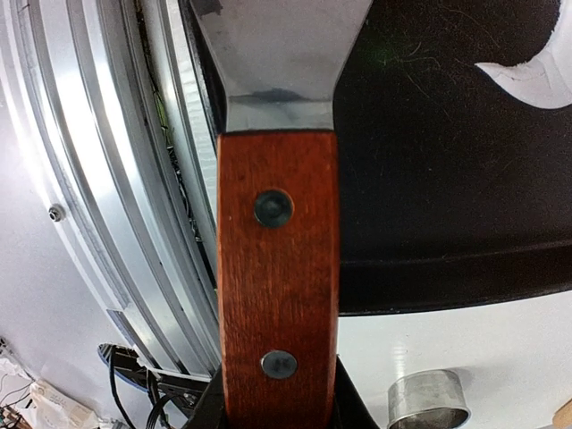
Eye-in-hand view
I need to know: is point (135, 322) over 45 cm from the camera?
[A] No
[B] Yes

A

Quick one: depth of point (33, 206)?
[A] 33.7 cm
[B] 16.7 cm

B

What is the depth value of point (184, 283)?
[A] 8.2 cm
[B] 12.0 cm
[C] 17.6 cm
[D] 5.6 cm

C

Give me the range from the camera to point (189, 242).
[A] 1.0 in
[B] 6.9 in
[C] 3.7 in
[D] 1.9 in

B

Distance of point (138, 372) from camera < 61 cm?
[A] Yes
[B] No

A

